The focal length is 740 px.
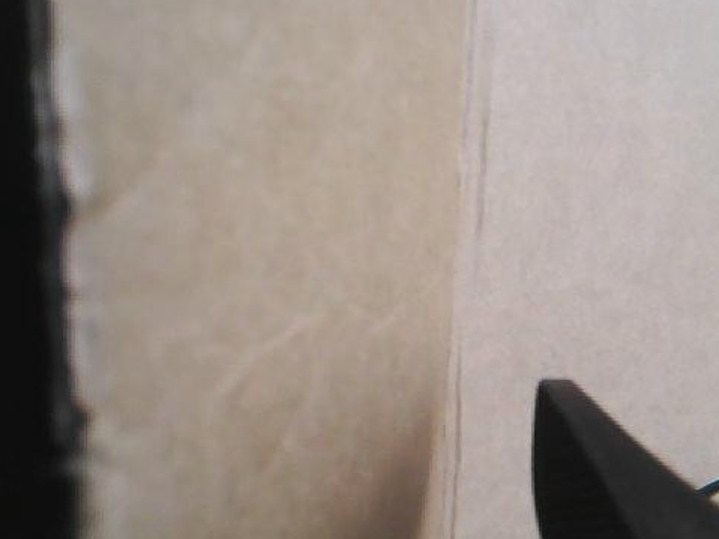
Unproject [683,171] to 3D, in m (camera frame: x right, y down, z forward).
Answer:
(0.079, -0.024, 0.178)

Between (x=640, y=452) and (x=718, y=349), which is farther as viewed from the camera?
(x=718, y=349)

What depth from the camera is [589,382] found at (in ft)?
0.576

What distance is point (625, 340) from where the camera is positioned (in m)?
0.180

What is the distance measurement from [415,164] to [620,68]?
2.33 inches

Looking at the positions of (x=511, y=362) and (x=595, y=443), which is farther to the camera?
(x=511, y=362)

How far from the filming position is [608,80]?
15.6 cm

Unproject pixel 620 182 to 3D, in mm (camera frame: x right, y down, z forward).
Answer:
(59, -20, 165)

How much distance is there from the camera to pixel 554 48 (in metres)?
0.145

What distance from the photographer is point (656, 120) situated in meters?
0.168

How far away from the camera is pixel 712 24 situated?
0.561 feet

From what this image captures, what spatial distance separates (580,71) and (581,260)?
0.136 feet

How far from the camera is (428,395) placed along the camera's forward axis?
14.6cm

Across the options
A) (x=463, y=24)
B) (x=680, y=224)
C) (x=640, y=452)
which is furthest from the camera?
(x=680, y=224)

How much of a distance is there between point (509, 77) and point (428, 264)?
0.040m

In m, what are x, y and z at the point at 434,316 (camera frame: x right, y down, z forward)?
(0.014, 0.009, 0.142)

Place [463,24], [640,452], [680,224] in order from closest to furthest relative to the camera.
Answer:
[640,452] < [463,24] < [680,224]

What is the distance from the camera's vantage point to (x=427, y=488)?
0.500 feet

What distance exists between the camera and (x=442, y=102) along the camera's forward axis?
13.1 centimetres

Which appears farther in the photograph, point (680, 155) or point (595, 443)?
point (680, 155)

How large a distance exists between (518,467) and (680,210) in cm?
7.5

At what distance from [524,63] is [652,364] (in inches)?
3.57

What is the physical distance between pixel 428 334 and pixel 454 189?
0.028 m
